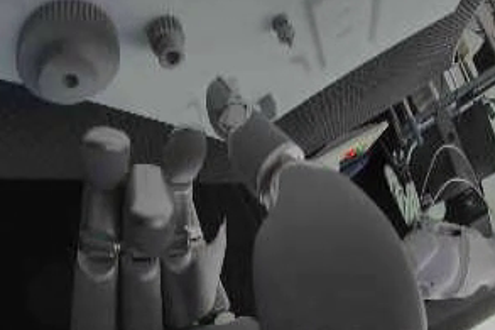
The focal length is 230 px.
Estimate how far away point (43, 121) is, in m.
0.141
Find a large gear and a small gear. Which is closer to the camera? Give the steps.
Large gear: pixel (68, 49), depth: about 8.8 cm
Small gear: pixel (168, 36), depth: about 12.0 cm
Compare the depths: 8.8 < 12.0
Closer: large gear
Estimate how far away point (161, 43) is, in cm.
12.0
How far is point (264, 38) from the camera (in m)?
0.169
